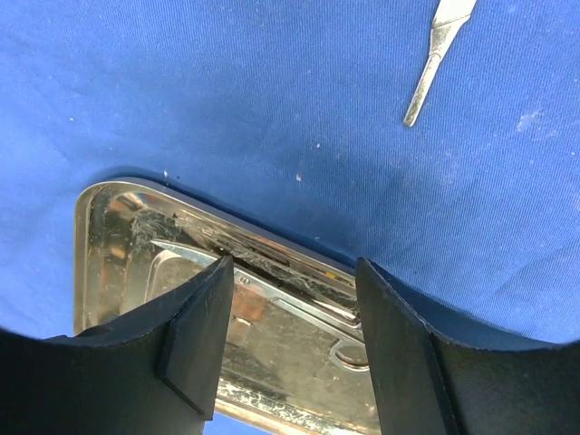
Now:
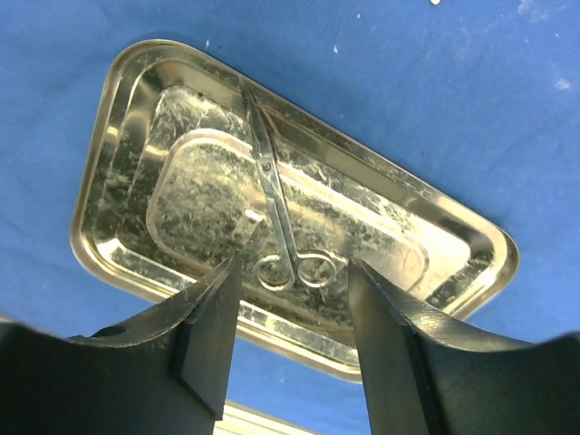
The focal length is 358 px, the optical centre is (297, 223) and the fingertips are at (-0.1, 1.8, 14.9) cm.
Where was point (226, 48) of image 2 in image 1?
[184, 178]
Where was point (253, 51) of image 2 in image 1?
[211, 181]
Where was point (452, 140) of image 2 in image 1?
[450, 261]
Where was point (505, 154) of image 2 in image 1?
[519, 275]
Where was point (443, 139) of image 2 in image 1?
[438, 260]
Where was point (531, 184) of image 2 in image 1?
[557, 304]
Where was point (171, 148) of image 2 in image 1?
[153, 262]
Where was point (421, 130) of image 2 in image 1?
[412, 253]
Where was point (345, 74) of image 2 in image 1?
[313, 201]
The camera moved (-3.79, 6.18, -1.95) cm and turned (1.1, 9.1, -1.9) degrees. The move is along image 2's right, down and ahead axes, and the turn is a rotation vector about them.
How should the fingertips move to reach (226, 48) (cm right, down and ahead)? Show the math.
Same point in image 1: (184, 178)
Lens distortion: small
Without the rotation = (184, 178) rotated by (-1.1, -9.1, 1.9) degrees = (120, 177)
Parallax in y = 177 - 48 = 129 px
Pixels from centre = 177 - 223 = -46 px
Depth = (focal length * move down - pixels from centre * move ahead) / parallax = (358 * 6.18 - (-46) * (-1.95)) / 129 = (2212.44 - 89.7) / 129 = 2122.74 / 129 = 16.5 cm
Right of the camera = (x - centre x) * depth / focal length = (226 - 297) * 16.5 / 358 = -3.3 cm
Down from the camera = (y - centre y) * depth / focal length = (48 - 223) * 16.5 / 358 = -8.1 cm
Offset = (right, down, depth) - fingertips = (-3.3, -8.1, 16.5) - (-0.1, 1.8, 14.9) = (-3.2, -9.9, 1.6) cm
Between the fingers? no
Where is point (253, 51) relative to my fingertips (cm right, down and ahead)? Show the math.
Same point in image 1: (211, 181)
Lens distortion: small
Without the rotation = (211, 181) rotated by (-1.1, -9.1, 1.9) degrees = (150, 182)
Parallax in y = 182 - 51 = 131 px
Pixels from centre = 182 - 223 = -41 px
Depth = (focal length * move down - pixels from centre * move ahead) / parallax = (358 * 6.18 - (-41) * (-1.95)) / 131 = (2212.44 - 79.95) / 131 = 2132.49 / 131 = 16.3 cm
Right of the camera = (x - centre x) * depth / focal length = (253 - 297) * 16.3 / 358 = -2.0 cm
Down from the camera = (y - centre y) * depth / focal length = (51 - 223) * 16.3 / 358 = -7.8 cm
Offset = (right, down, depth) - fingertips = (-2.0, -7.8, 16.3) - (-0.1, 1.8, 14.9) = (-1.9, -9.6, 1.4) cm
Between the fingers? no
